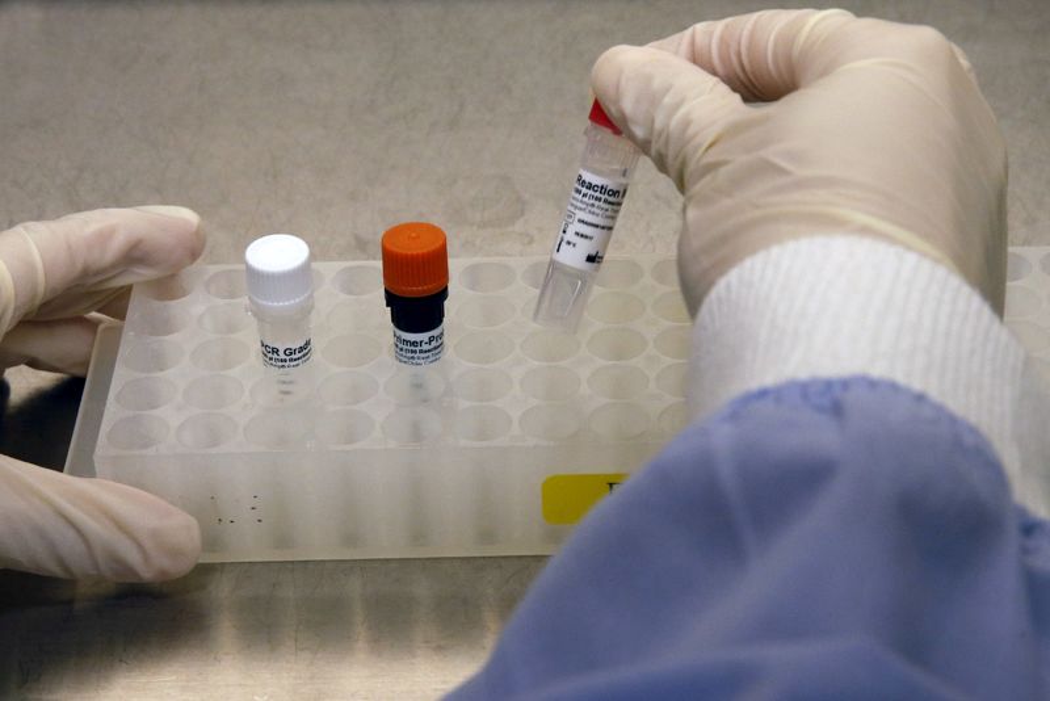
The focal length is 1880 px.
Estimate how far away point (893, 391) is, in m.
0.24
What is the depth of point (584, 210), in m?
0.32
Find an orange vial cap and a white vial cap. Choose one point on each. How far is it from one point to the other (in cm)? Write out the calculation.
Orange vial cap: at (415, 260), depth ≈ 31.3 cm
White vial cap: at (278, 272), depth ≈ 31.3 cm
Offset across the image ≈ 2.3 cm
Depth offset = 31.3 - 31.3 = 0.0 cm
Distance = √(offset across the image² + depth offset²) = √(2.3² + 0.0²) = 2.3 cm
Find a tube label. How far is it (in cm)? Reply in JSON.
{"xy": [589, 221], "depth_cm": 31.7}
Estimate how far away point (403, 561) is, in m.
0.33
